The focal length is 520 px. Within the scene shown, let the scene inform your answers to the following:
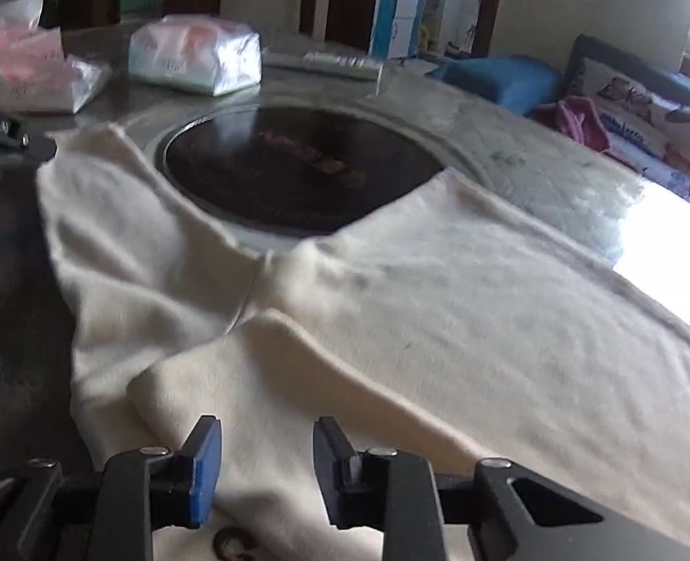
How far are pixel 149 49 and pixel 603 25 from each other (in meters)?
1.787

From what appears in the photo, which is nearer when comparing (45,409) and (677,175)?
(45,409)

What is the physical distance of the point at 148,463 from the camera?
89mm

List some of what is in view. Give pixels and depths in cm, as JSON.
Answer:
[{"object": "cream garment", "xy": [406, 309], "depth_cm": 25.9}]

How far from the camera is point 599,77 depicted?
5.030 feet

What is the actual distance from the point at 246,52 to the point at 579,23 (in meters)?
1.710

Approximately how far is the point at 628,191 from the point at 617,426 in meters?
0.345

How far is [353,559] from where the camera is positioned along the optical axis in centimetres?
13.9

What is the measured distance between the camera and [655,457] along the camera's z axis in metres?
0.204

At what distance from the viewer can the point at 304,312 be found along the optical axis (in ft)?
0.777

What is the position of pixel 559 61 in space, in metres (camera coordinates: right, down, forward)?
(0.854, -0.836, 1.753)

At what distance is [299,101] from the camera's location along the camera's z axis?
1.641 feet

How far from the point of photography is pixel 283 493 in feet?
0.506

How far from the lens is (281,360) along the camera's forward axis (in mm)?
196

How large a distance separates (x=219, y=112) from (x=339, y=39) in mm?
2227

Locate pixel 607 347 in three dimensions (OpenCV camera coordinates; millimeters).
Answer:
(149, 35, 261)

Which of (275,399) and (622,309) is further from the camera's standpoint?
(622,309)
